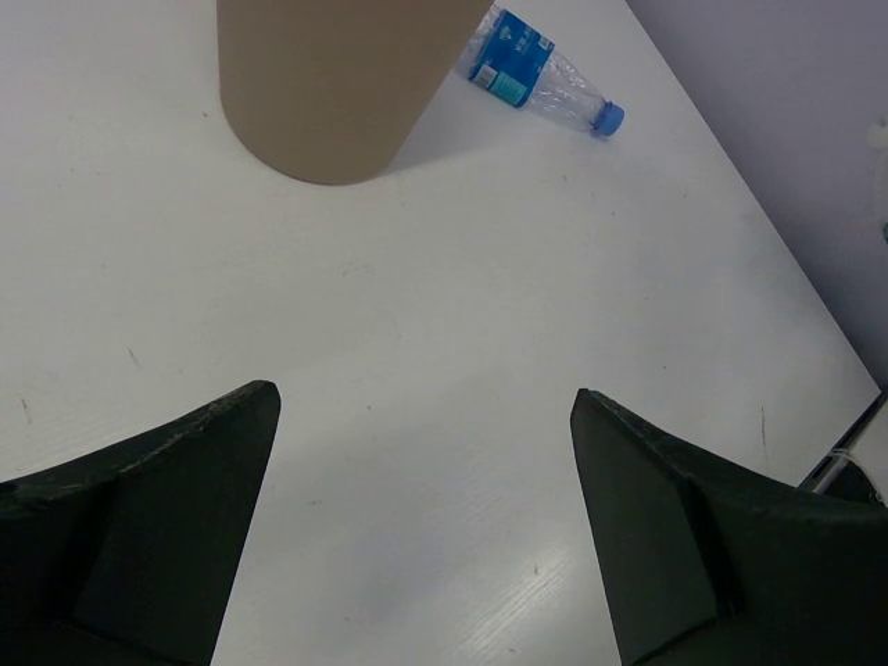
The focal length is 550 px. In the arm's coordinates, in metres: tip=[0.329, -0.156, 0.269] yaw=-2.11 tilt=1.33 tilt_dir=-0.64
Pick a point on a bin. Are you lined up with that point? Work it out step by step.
Bin: at (326, 83)
Spot straight below the gripper: (289, 506)
Gap right in the image ≈ -0.025 m, after correcting for the viewing angle (in raw pixels, the point is right of the landing spot)
Gap up in the image ≈ 0.241 m
Image right, in the arm's axes = (cos(yaw), sin(yaw)) = (cos(-2.11), sin(-2.11)) = (-0.513, -0.858)
Image up, in the arm's axes = (-sin(yaw), cos(yaw)) = (0.858, -0.513)
Move = gap right · image right + gap up · image up = -0.025 · (-0.513, -0.858) + 0.241 · (0.858, -0.513) = (0.220, -0.102) m
Target = tip + move = (0.329, -0.156) + (0.220, -0.102) = (0.549, -0.258) m
Distance to move = √(0.220² + (-0.102)²) = 0.242 m
Lined up (within 0.02 m)? 0.242 ≥ 0.02, so no
